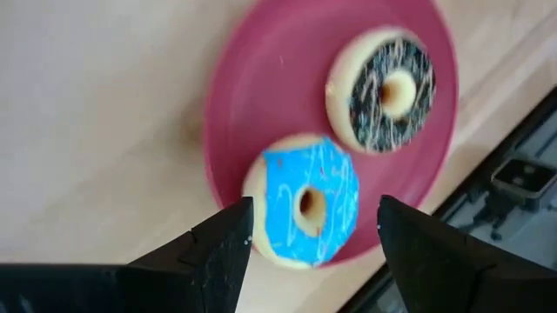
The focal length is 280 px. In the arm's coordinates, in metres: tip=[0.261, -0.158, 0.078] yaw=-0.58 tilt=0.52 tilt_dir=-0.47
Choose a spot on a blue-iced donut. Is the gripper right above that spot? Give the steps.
Blue-iced donut: at (301, 209)
Where the gripper would land: (247, 167)
Gap right in the picture ≈ 0.031 m
Gap up in the picture ≈ -0.030 m
Picture right, in the arm's axes = (cos(yaw), sin(yaw)) = (cos(-0.58), sin(-0.58)) = (0.836, -0.548)
Picture up, in the arm's axes = (-sin(yaw), cos(yaw)) = (0.548, 0.836)
Move = gap right · picture right + gap up · picture up = 0.031 · (0.836, -0.548) + (-0.030) · (0.548, 0.836) = (0.009, -0.042) m
New position = tip + move = (0.261, -0.158) + (0.009, -0.042) = (0.270, -0.200) m
Distance to move = √(0.009² + (-0.042)²) = 0.043 m
Lined up (within 0.02 m)? 0.043 ≥ 0.02, so no
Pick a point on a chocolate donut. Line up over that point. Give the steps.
Chocolate donut: at (382, 89)
Where the gripper would land: (247, 167)
Gap right in the picture ≈ 0.091 m
Gap up in the picture ≈ 0.040 m
Picture right, in the arm's axes = (cos(yaw), sin(yaw)) = (cos(-0.58), sin(-0.58)) = (0.836, -0.548)
Picture up, in the arm's axes = (-sin(yaw), cos(yaw)) = (0.548, 0.836)
Move = gap right · picture right + gap up · picture up = 0.091 · (0.836, -0.548) + 0.040 · (0.548, 0.836) = (0.098, -0.016) m
New position = tip + move = (0.261, -0.158) + (0.098, -0.016) = (0.359, -0.174) m
Distance to move = √(0.098² + (-0.016)²) = 0.099 m
Lined up before the move (within 0.02 m)? 0.099 ≥ 0.02, so no
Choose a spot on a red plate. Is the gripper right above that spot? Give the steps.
Red plate: at (252, 103)
Where the gripper would land: (247, 167)
Gap right in the picture ≈ 0.013 m
Gap up in the picture ≈ 0.033 m
Picture right, in the arm's axes = (cos(yaw), sin(yaw)) = (cos(-0.58), sin(-0.58)) = (0.836, -0.548)
Picture up, in the arm's axes = (-sin(yaw), cos(yaw)) = (0.548, 0.836)
Move = gap right · picture right + gap up · picture up = 0.013 · (0.836, -0.548) + 0.033 · (0.548, 0.836) = (0.029, 0.020) m
New position = tip + move = (0.261, -0.158) + (0.029, 0.020) = (0.290, -0.138) m
Distance to move = √(0.029² + 0.020²) = 0.035 m
Lined up (within 0.02 m)? 0.035 ≥ 0.02, so no
